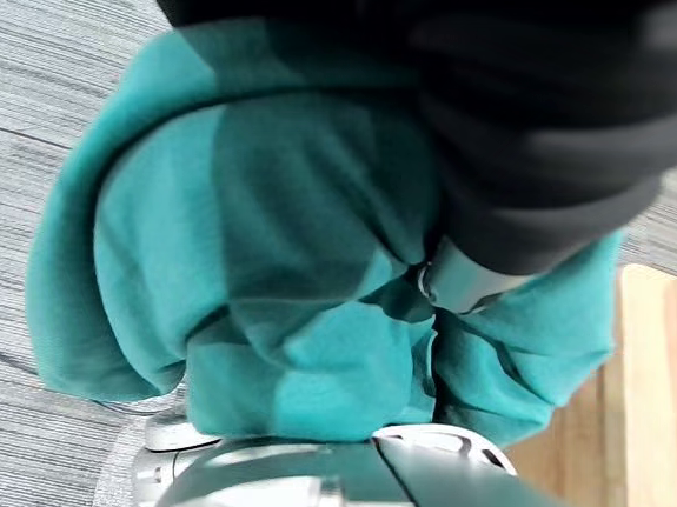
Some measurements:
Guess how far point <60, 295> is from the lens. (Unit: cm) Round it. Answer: 9 cm
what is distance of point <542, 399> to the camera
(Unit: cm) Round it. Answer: 11 cm
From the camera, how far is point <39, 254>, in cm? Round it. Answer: 8 cm
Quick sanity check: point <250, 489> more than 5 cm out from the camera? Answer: Yep
